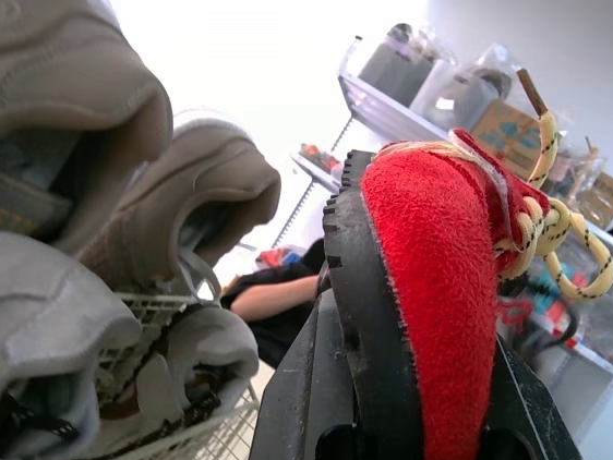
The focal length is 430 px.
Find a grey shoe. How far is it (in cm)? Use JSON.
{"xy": [211, 190], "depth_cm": 24.4}
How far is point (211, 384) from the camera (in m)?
0.259
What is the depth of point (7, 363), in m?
0.123
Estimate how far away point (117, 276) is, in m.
0.242
